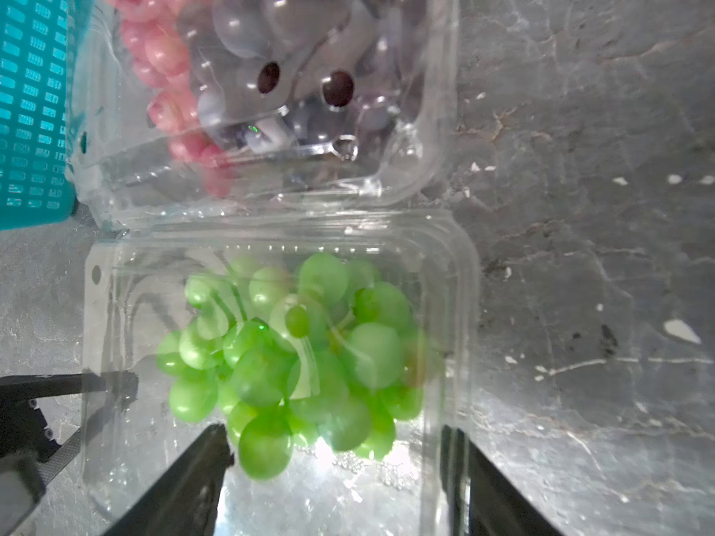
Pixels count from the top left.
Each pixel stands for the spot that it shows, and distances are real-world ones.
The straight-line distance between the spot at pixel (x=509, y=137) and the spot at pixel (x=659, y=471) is 4.8 in.
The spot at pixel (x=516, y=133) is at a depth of 5.0 in.
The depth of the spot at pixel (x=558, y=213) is 4.7 in.
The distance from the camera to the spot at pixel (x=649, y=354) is 4.3 in.
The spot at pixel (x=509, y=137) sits 5.0 in from the camera.
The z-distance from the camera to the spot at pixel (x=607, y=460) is 4.5 in.
